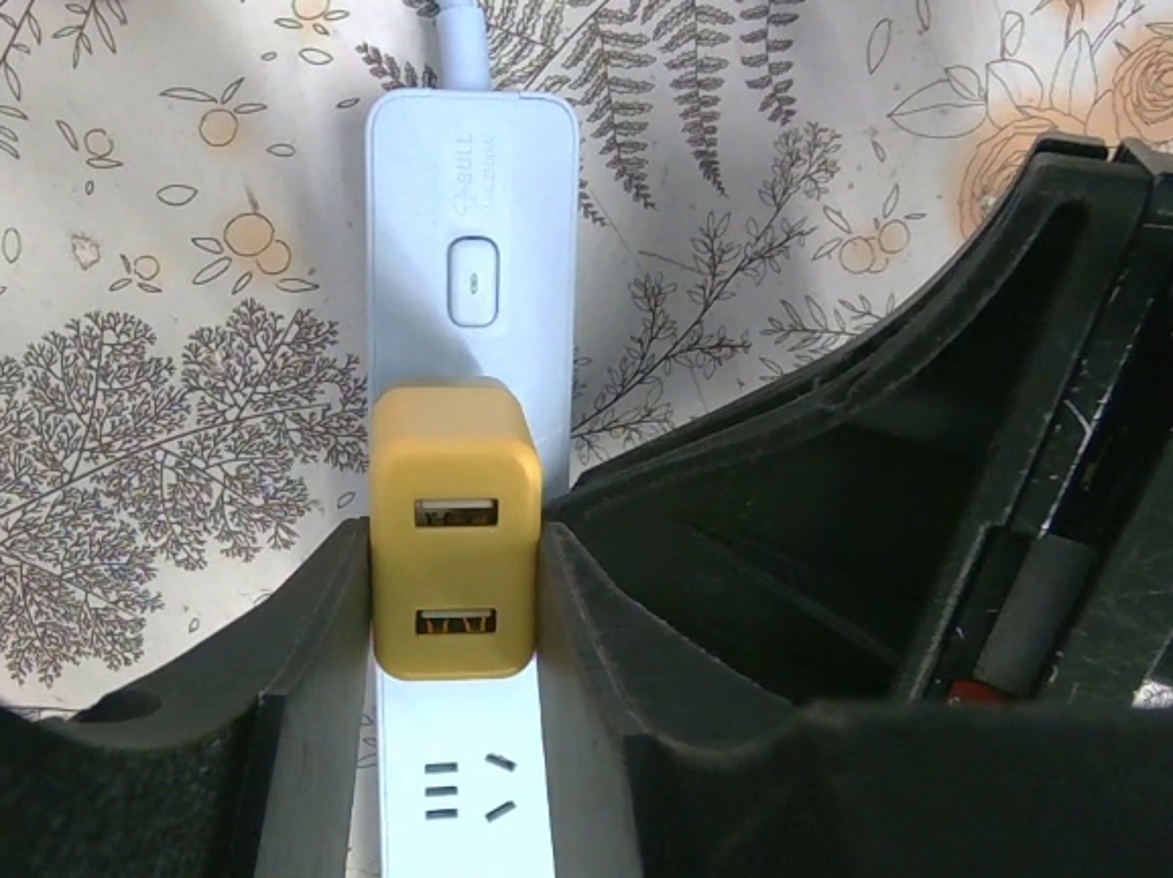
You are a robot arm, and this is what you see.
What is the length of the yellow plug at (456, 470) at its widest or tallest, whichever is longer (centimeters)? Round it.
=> Approximately 5 cm
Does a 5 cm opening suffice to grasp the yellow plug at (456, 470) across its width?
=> Yes
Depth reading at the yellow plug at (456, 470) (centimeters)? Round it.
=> Approximately 13 cm
